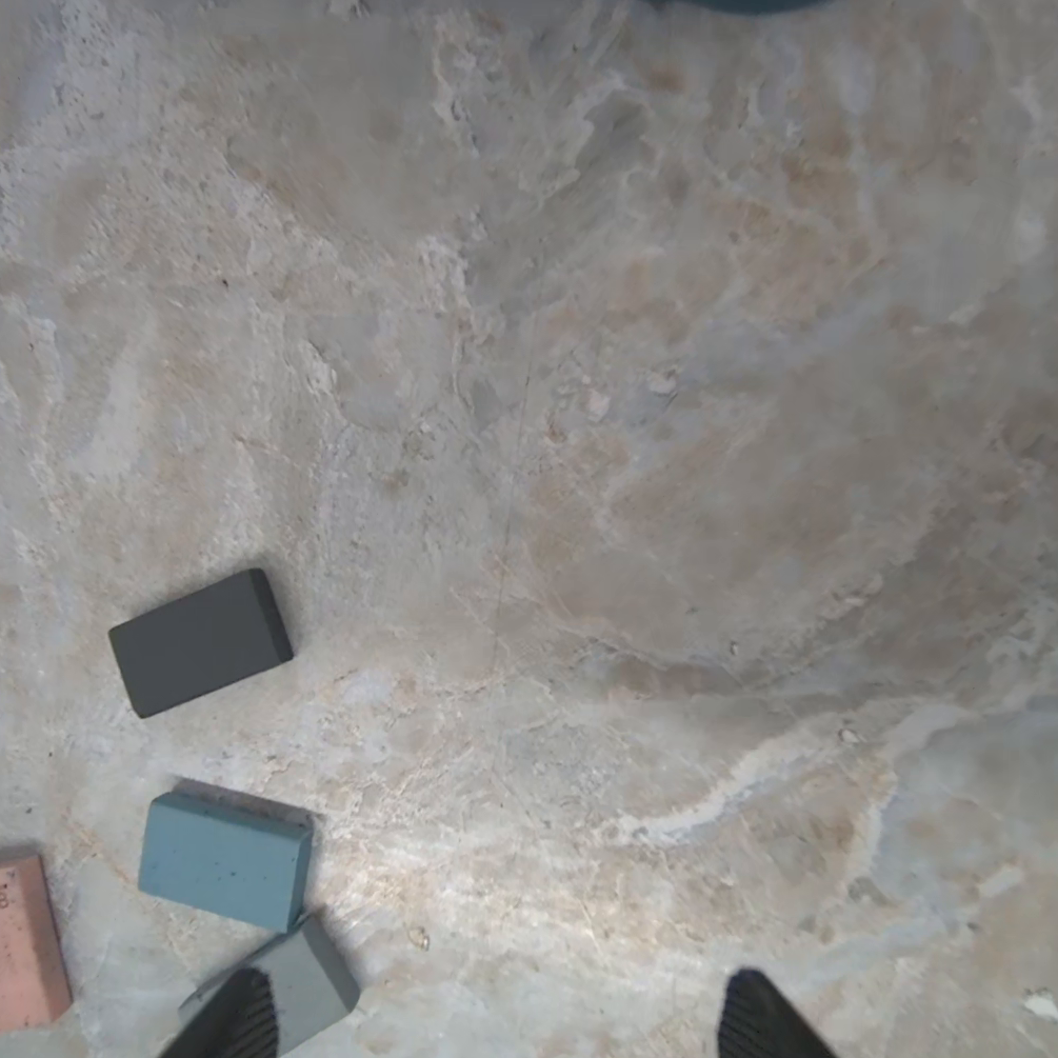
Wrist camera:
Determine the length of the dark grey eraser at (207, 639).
roughly 1.8 inches
